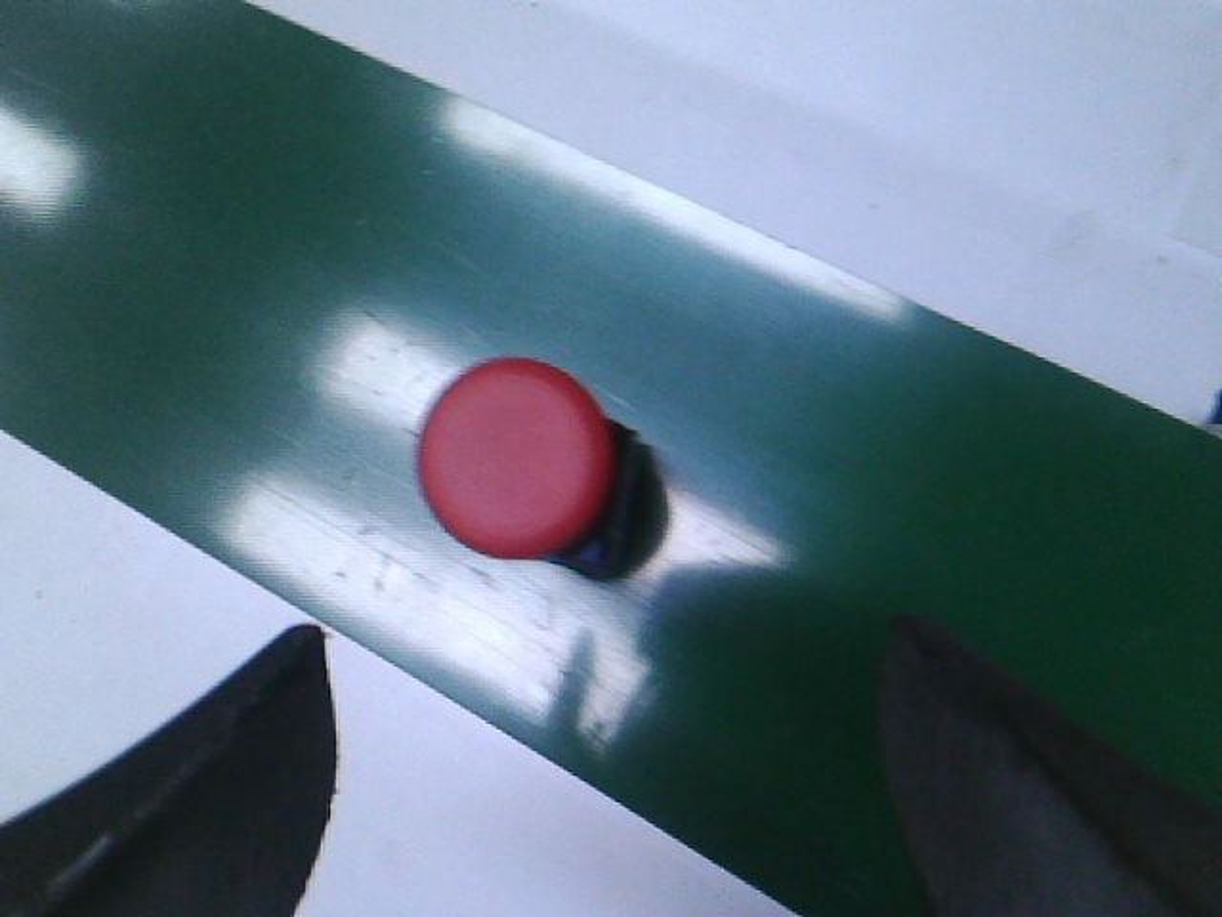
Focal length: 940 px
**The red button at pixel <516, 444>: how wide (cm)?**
I'd estimate 3.4 centimetres.

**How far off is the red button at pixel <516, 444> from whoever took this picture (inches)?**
Depth: 6.3 inches.

